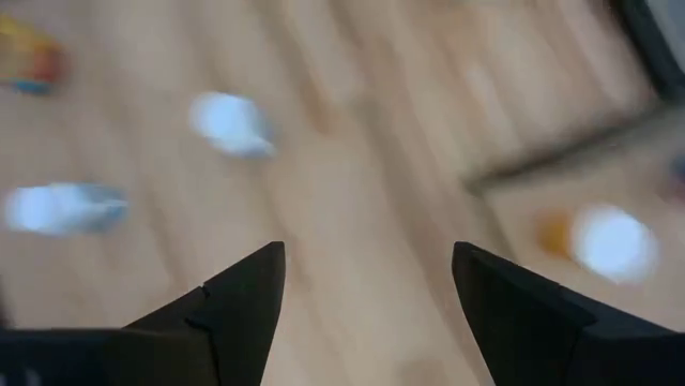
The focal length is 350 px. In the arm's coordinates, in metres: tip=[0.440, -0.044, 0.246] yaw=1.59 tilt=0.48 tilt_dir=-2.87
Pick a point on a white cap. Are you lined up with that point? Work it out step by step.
White cap: at (614, 241)
Where the gripper would land: (380, 238)
Offset right in the picture ≈ 0.156 m
Offset up in the picture ≈ 0.001 m
Picture right, in the arm's axes = (cos(yaw), sin(yaw)) = (cos(1.59), sin(1.59)) = (-0.019, 1.000)
Picture up, in the arm's axes = (-sin(yaw), cos(yaw)) = (-1.000, -0.019)
Move = offset right * picture right + offset up * picture up = 0.156 * (-0.019, 1.000) + 0.001 * (-1.000, -0.019) = (-0.004, 0.156) m
New position = tip + move = (0.440, -0.044) + (-0.004, 0.156) = (0.436, 0.112) m
Length of the move = sqrt((-0.004)^2 + 0.156^2) = 0.156 m
Lined up (within 0.02 m)? 0.156 >= 0.02, so no
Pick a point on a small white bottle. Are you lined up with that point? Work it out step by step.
Small white bottle: at (65, 208)
Where the gripper would land: (380, 238)
Offset right in the picture ≈ -0.282 m
Offset up in the picture ≈ 0.027 m
Picture right, in the arm's axes = (cos(yaw), sin(yaw)) = (cos(1.59), sin(1.59)) = (-0.019, 1.000)
Picture up, in the arm's axes = (-sin(yaw), cos(yaw)) = (-1.000, -0.019)
Move = offset right * picture right + offset up * picture up = -0.282 * (-0.019, 1.000) + 0.027 * (-1.000, -0.019) = (-0.022, -0.283) m
New position = tip + move = (0.440, -0.044) + (-0.022, -0.283) = (0.418, -0.327) m
Length of the move = sqrt((-0.022)^2 + (-0.283)^2) = 0.284 m
Lined up (within 0.02 m)? 0.284 >= 0.02, so no
